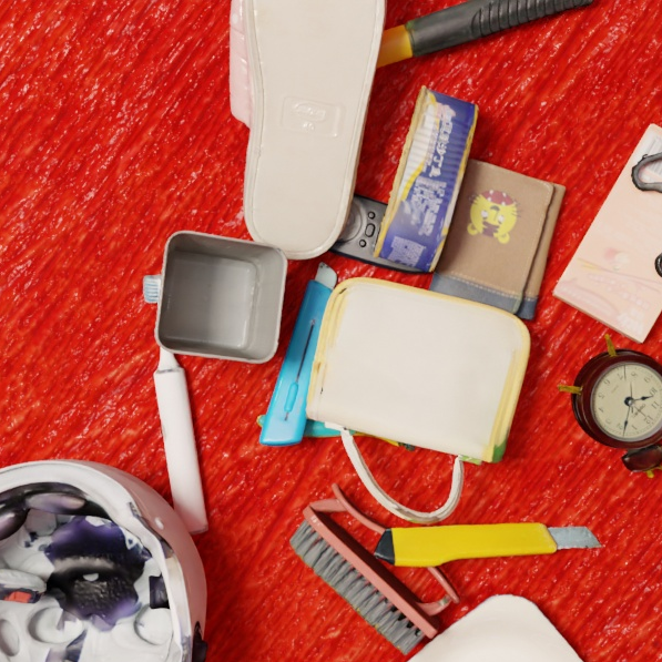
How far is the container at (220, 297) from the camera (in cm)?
80.1
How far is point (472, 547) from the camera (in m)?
0.819
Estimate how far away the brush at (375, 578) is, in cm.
83.4
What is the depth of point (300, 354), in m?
0.831
